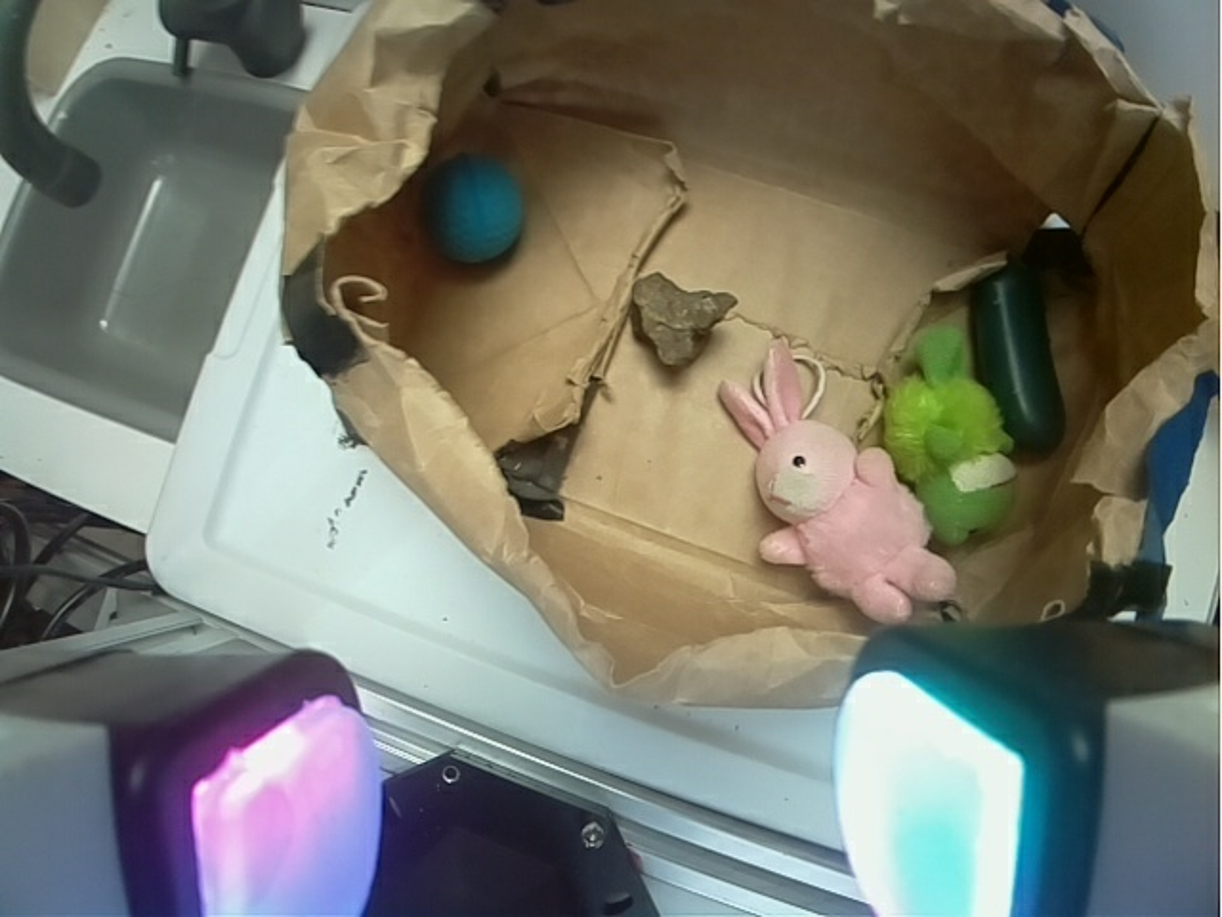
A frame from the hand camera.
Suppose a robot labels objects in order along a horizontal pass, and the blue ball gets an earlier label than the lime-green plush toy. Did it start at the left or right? Left.
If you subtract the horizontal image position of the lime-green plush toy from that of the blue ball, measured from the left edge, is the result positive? No.
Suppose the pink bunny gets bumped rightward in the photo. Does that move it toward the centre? No.
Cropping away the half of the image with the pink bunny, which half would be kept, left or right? Left.
